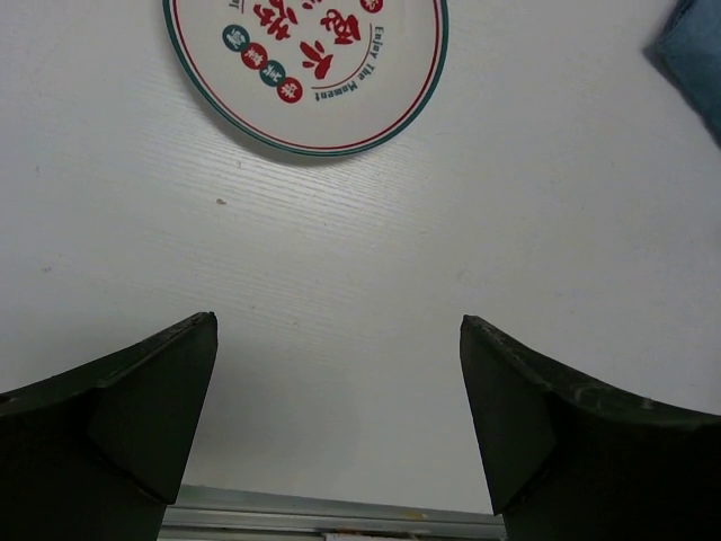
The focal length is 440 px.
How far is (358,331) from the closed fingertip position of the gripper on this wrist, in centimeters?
20.4

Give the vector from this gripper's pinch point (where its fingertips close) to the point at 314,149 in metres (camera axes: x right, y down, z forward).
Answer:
(-0.021, -0.104, 0.158)

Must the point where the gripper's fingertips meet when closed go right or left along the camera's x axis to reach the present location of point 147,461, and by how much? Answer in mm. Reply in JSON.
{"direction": "left", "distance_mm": 42}

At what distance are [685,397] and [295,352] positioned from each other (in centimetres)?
41.4

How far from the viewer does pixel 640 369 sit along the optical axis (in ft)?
1.43

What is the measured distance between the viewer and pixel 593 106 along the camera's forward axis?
0.40 meters

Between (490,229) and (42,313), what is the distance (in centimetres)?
34.0

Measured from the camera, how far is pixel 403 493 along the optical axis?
1.224 ft

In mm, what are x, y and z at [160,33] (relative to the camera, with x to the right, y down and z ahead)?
(-129, -163, 295)

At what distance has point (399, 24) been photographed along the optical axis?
340mm

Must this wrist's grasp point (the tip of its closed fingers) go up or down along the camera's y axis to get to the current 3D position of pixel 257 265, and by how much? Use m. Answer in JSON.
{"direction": "up", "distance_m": 0.024}

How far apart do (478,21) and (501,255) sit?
193 millimetres

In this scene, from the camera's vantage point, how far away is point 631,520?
6.2 centimetres

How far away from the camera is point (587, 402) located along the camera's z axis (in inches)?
2.94

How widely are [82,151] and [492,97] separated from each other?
0.31 meters

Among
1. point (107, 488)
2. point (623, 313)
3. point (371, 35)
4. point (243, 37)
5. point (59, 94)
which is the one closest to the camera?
point (107, 488)

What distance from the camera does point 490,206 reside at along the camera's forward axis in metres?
0.38

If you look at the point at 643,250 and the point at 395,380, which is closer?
the point at 395,380

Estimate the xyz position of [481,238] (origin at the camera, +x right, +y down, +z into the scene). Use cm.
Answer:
(11.0, -3.1, 37.5)

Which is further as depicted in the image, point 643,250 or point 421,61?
point 643,250

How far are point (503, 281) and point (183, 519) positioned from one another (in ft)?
1.04

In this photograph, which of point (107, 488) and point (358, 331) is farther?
point (358, 331)

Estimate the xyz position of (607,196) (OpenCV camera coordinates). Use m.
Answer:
(0.238, -0.073, 0.408)

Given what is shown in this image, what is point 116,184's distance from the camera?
0.29m

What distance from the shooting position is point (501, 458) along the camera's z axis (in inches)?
4.20

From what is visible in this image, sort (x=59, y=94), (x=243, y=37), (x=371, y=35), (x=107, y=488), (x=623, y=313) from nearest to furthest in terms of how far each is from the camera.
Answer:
(x=107, y=488)
(x=59, y=94)
(x=243, y=37)
(x=371, y=35)
(x=623, y=313)
